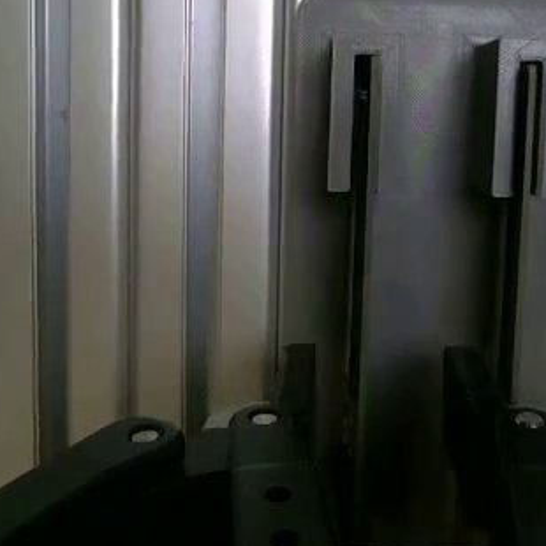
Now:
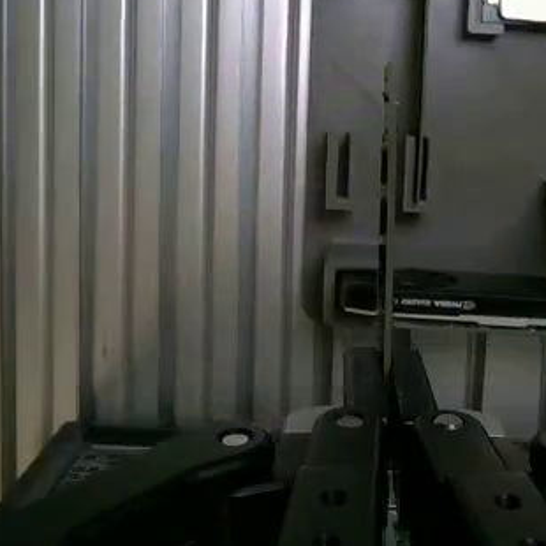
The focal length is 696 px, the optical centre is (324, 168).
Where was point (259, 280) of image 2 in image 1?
out of view
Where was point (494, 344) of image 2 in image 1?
out of view
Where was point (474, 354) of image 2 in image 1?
out of view
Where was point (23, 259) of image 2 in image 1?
out of view
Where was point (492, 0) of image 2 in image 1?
out of view
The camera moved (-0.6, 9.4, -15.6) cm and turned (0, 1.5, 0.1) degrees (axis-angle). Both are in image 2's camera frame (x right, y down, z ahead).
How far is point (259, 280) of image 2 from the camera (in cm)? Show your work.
Same point in image 1: out of view, so can't triangulate
Depth ≈ 34.9 cm
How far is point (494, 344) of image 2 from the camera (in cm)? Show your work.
Same point in image 1: out of view, so can't triangulate
Depth ≈ 35.7 cm
